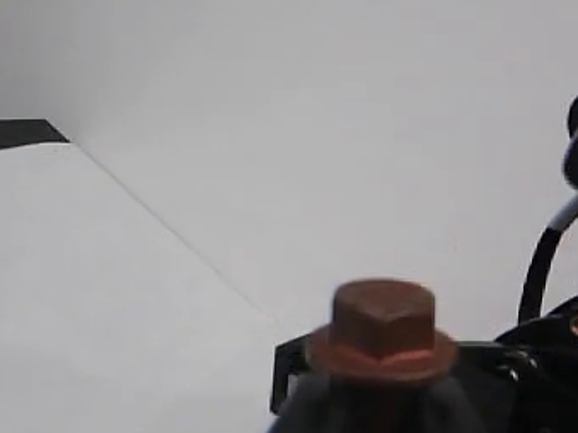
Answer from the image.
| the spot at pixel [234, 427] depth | 0.657 metres |
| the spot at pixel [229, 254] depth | 0.833 metres |
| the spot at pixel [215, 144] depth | 0.816 metres |
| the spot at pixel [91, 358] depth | 0.626 metres |
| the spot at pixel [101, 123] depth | 0.864 metres |
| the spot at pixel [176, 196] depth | 0.845 metres |
